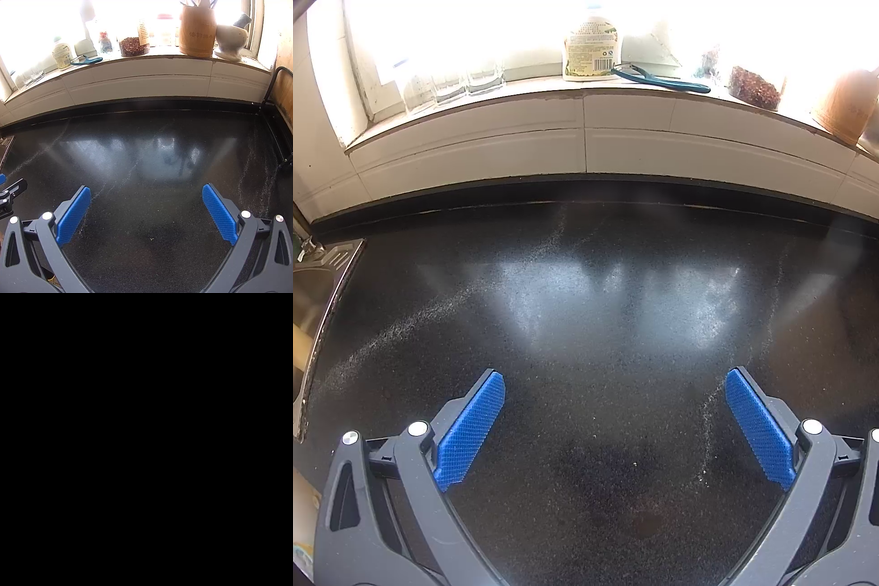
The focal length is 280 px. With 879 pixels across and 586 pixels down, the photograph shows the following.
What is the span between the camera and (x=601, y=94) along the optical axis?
27.3cm

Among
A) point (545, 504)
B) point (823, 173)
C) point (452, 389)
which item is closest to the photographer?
point (545, 504)

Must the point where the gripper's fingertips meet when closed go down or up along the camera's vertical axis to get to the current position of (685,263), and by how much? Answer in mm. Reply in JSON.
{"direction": "up", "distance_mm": 72}

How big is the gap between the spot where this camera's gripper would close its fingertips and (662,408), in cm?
14.0

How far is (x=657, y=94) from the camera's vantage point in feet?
0.866

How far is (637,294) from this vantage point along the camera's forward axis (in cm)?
30.6

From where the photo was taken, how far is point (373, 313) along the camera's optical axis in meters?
0.313

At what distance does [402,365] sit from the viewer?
0.885 ft

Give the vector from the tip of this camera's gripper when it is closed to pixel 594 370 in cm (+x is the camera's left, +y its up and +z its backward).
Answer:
(0.4, -4.0, -13.1)

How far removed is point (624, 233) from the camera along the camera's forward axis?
1.176 ft

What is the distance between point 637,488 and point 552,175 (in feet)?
1.310

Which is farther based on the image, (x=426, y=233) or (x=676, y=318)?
(x=426, y=233)

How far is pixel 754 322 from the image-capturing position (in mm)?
275

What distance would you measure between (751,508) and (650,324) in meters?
0.226

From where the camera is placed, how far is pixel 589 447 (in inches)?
8.67

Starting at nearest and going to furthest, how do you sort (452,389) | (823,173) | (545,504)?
(545,504) → (452,389) → (823,173)

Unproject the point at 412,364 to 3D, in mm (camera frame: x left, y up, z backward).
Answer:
(205, -83, -270)

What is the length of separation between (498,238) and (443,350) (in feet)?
0.560

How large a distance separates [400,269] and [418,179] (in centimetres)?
15.7

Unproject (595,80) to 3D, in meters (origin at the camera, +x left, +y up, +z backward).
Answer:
(-0.005, 0.273, -0.279)

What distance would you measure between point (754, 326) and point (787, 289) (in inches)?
3.44

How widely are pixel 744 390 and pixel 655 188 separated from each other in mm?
342

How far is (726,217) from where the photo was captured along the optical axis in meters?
0.370

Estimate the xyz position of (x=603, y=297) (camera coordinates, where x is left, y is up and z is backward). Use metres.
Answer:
(-0.019, -0.005, -0.306)

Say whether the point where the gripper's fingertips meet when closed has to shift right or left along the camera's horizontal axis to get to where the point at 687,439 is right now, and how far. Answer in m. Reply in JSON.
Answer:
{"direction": "right", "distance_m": 0.079}

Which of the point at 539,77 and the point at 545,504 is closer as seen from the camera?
the point at 545,504
